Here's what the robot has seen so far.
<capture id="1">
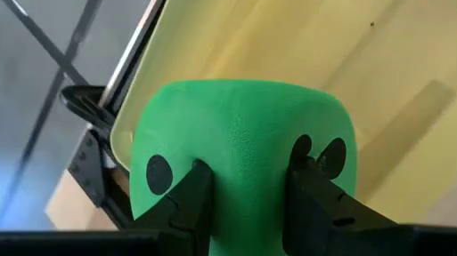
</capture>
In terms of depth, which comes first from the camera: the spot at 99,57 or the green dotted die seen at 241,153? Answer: The green dotted die seen at 241,153.
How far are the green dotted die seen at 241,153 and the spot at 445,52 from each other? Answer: ~16.7 cm.
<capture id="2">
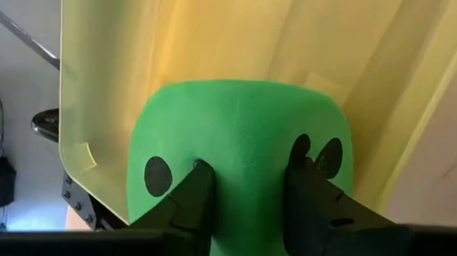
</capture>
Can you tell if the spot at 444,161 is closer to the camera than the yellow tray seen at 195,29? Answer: Yes.
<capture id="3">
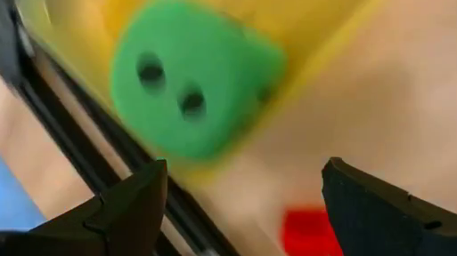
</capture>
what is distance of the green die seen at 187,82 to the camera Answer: ~15.8 cm.
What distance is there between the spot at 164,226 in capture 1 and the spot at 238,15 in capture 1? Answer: ~20.5 cm.
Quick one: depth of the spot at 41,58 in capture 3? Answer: ~27.7 cm.
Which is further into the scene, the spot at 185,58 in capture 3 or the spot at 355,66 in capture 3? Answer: The spot at 355,66 in capture 3.
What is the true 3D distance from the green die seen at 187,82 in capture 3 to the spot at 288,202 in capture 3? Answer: ~13.0 cm.
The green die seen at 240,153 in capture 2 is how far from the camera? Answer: ~8.6 cm.
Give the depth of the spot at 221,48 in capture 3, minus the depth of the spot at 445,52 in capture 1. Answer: -2.9 cm.
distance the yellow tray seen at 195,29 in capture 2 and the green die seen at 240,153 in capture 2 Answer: ~12.8 cm.
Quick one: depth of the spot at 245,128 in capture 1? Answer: ~8.6 cm.
